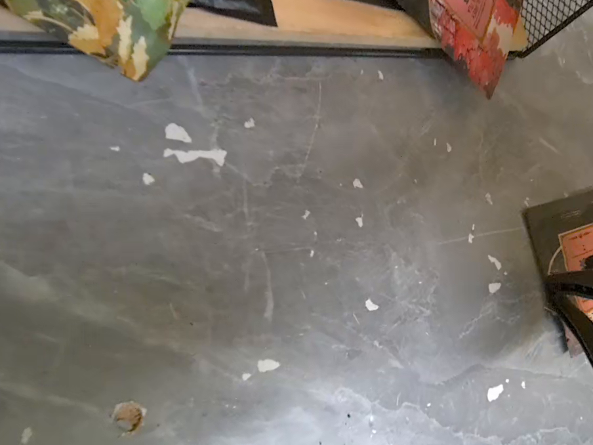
depth from camera for point x=585, y=66
Measure in inches.
Answer:
12.0
Measured from the camera, is point x=55, y=343 farther than point x=222, y=113?
Answer:
No.
What's the distance from my viewpoint to point x=339, y=356? Measure in inches.
Answer:
7.6
Point x=215, y=88 closer than 4in to the lens?
Answer:
No.
Tell me how far it is between point x=585, y=66 and point x=55, y=343. Measure in inches.
Answer:
14.1
